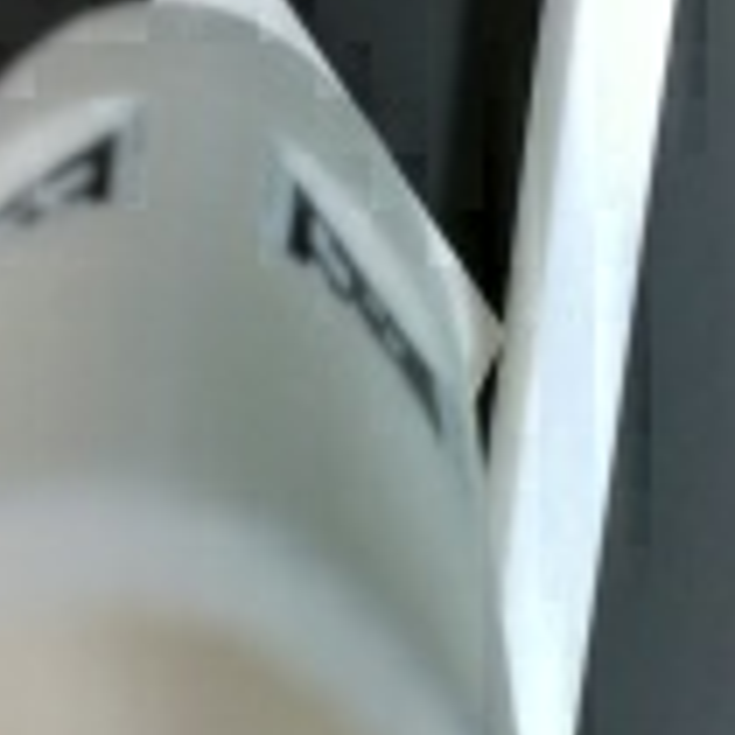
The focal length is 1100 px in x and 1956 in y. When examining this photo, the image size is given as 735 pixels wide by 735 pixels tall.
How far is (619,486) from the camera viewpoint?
0.264 metres

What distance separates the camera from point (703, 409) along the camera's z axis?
0.264m

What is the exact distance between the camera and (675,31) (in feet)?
0.837

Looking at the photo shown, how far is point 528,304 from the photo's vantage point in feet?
0.768

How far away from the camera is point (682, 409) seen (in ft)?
0.864

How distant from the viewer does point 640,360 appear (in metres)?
0.261

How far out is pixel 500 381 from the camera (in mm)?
247

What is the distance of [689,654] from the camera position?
0.269 meters

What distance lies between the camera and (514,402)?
0.236 metres
